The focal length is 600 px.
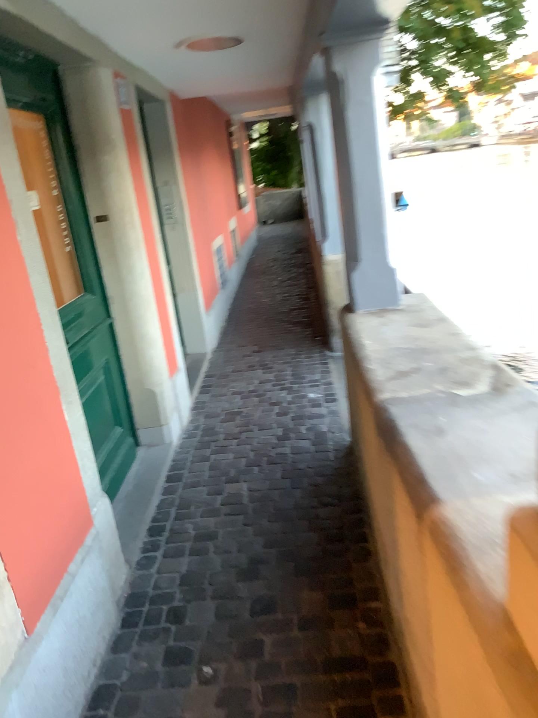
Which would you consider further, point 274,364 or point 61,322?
point 274,364

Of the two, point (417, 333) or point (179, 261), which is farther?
point (179, 261)

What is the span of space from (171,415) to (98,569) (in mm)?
1428

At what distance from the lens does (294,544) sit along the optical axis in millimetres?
2305

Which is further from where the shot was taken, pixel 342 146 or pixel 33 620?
pixel 342 146

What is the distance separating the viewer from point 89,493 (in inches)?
77.4

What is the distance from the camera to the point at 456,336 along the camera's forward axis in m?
2.08

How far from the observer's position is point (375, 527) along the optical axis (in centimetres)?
208

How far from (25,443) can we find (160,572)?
0.92 m

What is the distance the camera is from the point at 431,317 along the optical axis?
237 centimetres

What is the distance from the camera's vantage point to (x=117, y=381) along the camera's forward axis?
3086 millimetres

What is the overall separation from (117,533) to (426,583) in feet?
5.01

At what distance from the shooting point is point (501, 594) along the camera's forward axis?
904 millimetres

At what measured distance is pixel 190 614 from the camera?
2.01 m

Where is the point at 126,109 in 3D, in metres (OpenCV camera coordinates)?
(-0.72, -1.23, 3.04)

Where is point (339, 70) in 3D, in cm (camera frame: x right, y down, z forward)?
(29, -114, 242)

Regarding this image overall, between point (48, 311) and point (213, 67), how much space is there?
8.56ft

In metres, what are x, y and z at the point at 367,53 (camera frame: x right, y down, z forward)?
(0.39, -1.17, 2.36)

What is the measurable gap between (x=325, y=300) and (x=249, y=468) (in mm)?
2014

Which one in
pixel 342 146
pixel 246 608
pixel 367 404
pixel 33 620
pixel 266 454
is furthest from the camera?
pixel 266 454

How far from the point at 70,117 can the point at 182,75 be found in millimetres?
1448

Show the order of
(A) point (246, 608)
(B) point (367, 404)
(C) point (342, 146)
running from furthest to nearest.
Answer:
(C) point (342, 146)
(A) point (246, 608)
(B) point (367, 404)

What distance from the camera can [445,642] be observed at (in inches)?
43.1
